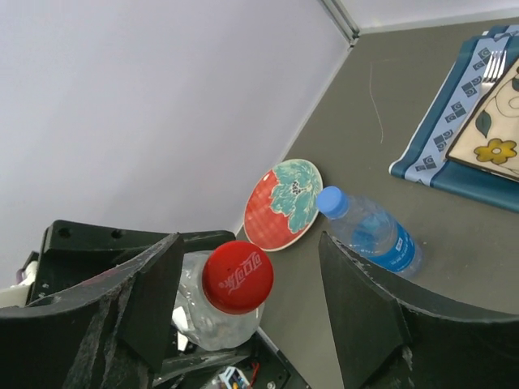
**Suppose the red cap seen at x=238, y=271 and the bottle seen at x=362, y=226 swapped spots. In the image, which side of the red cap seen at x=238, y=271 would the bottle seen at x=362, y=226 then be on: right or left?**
left

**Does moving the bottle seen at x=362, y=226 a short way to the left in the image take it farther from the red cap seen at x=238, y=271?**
no

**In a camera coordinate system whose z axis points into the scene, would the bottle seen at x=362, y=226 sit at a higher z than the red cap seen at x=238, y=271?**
yes

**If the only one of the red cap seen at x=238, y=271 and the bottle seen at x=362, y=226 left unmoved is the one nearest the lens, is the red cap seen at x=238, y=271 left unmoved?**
yes

